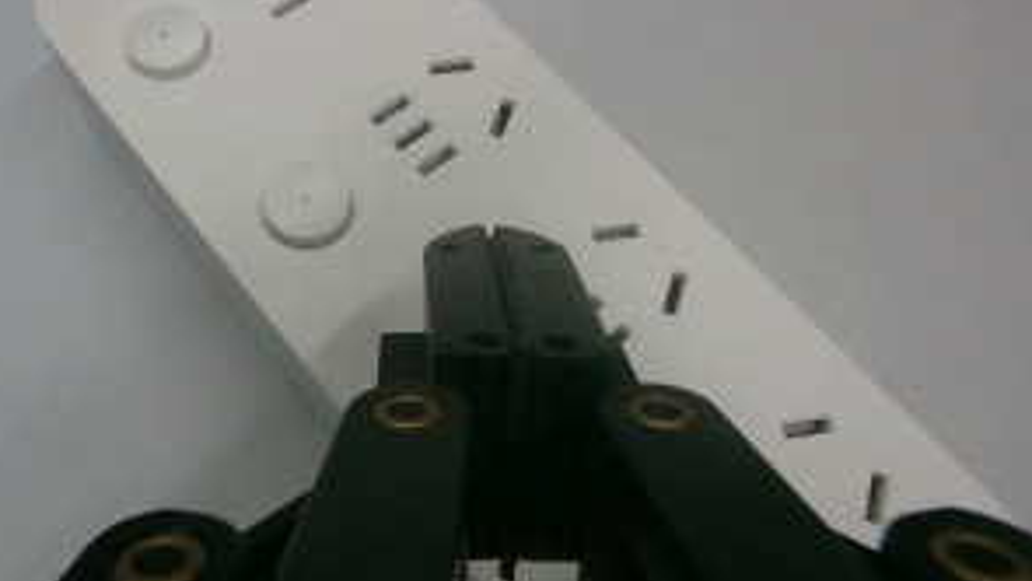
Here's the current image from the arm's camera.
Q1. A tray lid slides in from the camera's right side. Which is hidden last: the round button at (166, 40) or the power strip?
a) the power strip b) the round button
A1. b

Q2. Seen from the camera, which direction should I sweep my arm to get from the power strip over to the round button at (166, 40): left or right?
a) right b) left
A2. b

